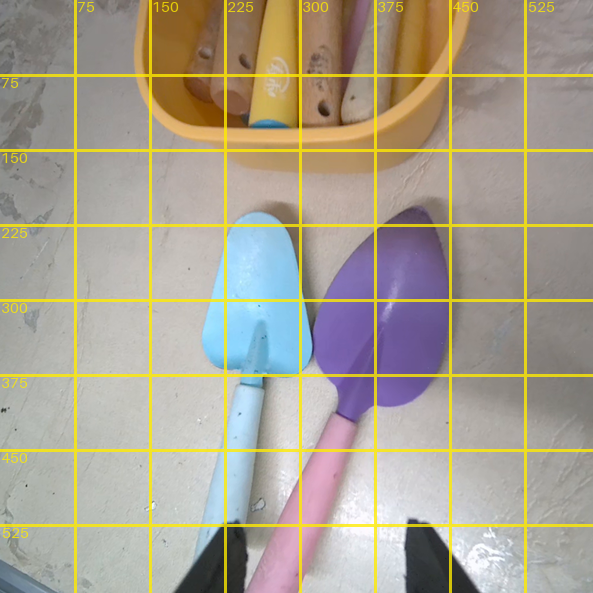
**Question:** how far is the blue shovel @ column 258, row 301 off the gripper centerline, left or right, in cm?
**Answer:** Left 4.3 cm

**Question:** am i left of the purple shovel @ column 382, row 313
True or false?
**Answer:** True

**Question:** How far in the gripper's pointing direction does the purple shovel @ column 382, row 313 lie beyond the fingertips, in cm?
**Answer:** 13.7 cm

